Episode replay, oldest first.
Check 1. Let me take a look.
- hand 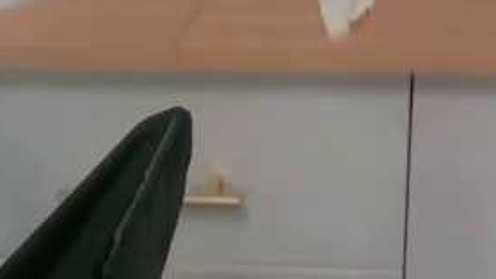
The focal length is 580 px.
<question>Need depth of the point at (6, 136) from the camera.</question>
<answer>455 millimetres</answer>
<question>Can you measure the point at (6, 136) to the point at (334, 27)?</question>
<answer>251 millimetres</answer>
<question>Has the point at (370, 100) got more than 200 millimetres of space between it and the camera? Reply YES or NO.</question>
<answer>YES</answer>
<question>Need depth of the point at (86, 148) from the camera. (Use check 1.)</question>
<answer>447 millimetres</answer>
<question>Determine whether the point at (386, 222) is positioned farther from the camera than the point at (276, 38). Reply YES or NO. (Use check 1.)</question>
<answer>YES</answer>
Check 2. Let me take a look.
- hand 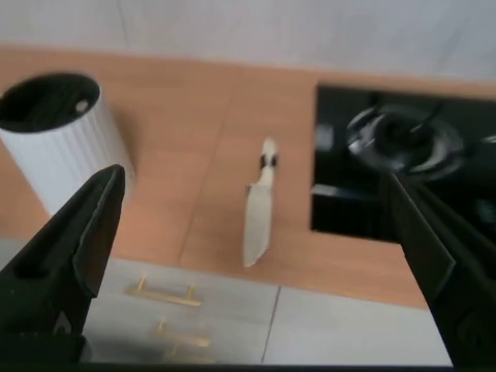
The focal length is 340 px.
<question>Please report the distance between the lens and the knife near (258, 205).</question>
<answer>540 millimetres</answer>
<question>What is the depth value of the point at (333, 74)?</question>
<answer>808 millimetres</answer>
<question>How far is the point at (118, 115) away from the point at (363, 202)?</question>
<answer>511 millimetres</answer>
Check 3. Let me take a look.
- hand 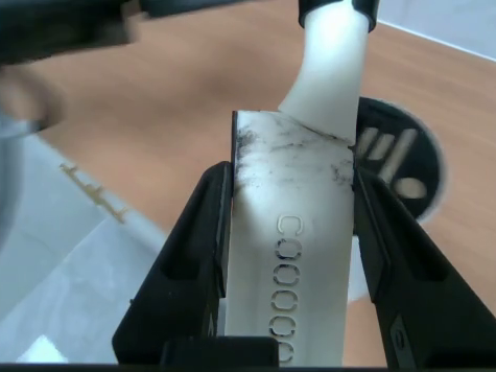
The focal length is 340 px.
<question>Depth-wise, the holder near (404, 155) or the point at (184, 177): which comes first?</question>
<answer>the holder near (404, 155)</answer>
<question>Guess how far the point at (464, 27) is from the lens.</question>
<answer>564 millimetres</answer>
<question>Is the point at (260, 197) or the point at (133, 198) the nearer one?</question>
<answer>the point at (260, 197)</answer>
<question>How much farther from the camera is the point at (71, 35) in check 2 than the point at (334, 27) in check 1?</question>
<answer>518 millimetres</answer>
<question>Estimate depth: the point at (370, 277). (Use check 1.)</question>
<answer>493 millimetres</answer>
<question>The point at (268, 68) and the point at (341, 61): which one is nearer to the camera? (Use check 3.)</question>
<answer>the point at (341, 61)</answer>
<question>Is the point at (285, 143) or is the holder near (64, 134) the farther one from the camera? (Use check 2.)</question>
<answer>the point at (285, 143)</answer>
